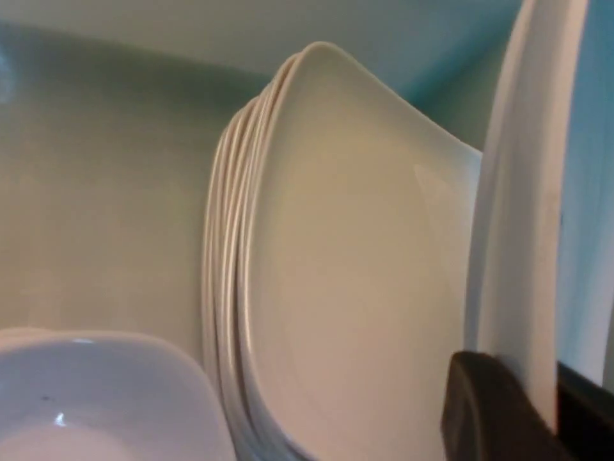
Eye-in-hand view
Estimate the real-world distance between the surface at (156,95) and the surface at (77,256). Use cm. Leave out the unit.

12.4

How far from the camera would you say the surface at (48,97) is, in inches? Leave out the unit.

12.5

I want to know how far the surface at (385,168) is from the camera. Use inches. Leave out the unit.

13.5

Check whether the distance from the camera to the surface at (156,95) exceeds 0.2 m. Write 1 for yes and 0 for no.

1

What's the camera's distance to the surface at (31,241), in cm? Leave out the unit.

27.9

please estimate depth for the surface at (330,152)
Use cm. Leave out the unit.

31.4

